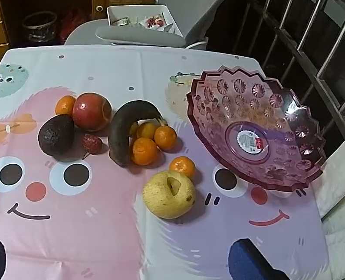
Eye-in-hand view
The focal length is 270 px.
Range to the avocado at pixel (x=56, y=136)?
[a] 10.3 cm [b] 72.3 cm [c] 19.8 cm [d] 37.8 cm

d

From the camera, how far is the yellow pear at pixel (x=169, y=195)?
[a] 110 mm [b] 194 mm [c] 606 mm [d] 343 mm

d

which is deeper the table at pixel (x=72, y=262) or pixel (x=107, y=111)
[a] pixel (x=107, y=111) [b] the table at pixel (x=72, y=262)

a

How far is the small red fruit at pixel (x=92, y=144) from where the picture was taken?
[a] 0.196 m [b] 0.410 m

b

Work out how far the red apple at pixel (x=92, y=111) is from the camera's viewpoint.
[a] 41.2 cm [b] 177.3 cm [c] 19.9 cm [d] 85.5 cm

a

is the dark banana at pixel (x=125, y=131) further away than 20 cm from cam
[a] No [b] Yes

b

